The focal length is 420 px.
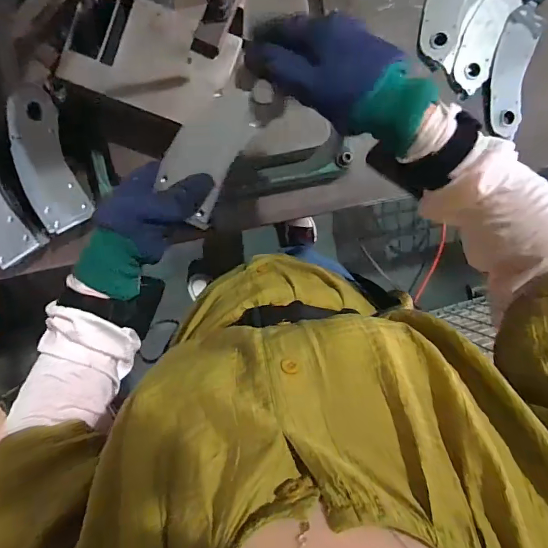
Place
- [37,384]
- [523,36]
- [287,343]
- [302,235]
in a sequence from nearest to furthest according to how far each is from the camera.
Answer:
[287,343] < [37,384] < [523,36] < [302,235]

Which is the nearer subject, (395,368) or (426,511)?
(426,511)

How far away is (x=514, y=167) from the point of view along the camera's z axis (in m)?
0.334

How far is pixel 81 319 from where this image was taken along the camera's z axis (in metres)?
0.381

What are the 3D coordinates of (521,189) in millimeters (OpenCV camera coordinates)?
(196, -67, 329)

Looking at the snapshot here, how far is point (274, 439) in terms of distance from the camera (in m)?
0.230

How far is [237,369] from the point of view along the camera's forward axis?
27.9 cm

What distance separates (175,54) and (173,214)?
0.667 ft

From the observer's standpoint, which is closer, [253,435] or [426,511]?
[426,511]

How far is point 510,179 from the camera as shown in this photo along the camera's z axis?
329mm

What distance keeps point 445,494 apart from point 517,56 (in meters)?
0.692

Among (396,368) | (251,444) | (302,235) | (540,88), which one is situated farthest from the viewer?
(302,235)

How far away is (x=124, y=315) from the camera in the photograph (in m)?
0.438

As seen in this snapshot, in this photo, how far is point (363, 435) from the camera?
235mm

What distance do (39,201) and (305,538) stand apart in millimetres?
524

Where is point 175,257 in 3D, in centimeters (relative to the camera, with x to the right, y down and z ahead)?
(-31.8, -5.3, 133.8)

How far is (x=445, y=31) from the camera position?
0.630 meters

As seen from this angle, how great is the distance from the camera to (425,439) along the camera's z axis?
0.223 m

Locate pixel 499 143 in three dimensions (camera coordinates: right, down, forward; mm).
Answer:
(179, -103, 328)

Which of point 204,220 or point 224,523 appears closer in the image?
point 224,523

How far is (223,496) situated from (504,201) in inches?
11.85

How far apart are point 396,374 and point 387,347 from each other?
2.4 cm

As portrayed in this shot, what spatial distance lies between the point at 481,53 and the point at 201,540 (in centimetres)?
72.6
